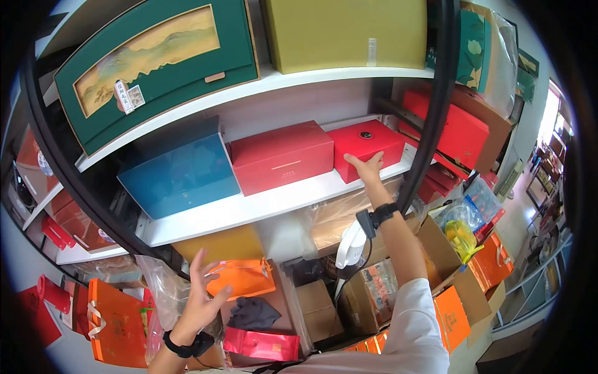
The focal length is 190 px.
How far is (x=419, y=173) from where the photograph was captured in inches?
22.19

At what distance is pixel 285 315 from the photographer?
18.32 inches

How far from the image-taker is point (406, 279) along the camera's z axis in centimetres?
29.8

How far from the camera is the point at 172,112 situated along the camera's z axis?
0.884 feet

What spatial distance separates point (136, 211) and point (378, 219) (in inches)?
31.75

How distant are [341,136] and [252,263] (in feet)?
1.453

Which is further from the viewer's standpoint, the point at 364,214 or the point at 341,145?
the point at 341,145

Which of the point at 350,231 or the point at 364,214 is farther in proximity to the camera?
the point at 350,231

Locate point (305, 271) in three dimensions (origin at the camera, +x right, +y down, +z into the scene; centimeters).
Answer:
(13.0, 59.6, 122.0)

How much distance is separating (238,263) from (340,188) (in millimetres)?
359

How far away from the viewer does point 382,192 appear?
0.398m

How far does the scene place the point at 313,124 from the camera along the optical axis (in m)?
0.597

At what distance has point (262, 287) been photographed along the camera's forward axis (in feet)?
1.640

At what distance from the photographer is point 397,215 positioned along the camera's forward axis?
1.175ft

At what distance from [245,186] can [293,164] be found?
150mm

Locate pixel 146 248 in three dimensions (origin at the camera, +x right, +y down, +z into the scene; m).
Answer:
(-0.466, 0.212, 0.487)

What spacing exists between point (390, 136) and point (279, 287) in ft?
1.987

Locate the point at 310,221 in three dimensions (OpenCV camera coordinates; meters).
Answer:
(0.077, 0.116, 0.603)

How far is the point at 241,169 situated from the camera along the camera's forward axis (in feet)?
1.686

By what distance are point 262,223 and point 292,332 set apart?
45.9 centimetres
